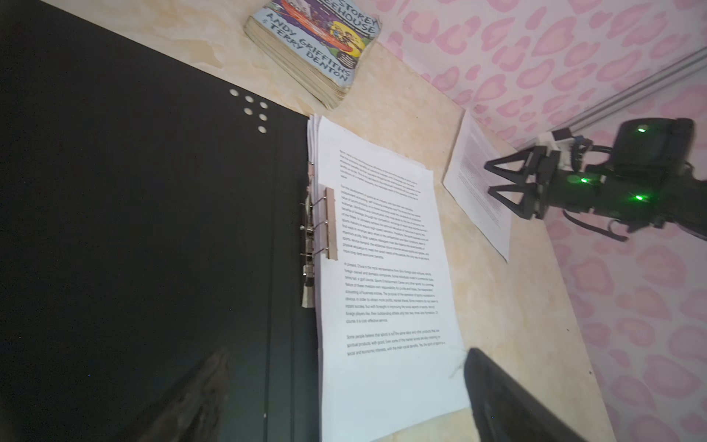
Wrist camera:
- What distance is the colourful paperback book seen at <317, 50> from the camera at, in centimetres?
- 30.6 centimetres
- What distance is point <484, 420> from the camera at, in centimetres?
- 8.1 centimetres
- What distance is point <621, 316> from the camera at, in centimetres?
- 56.8 centimetres
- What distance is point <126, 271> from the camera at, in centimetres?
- 15.9 centimetres
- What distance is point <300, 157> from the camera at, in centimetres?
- 27.1 centimetres
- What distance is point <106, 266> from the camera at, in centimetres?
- 15.4 centimetres
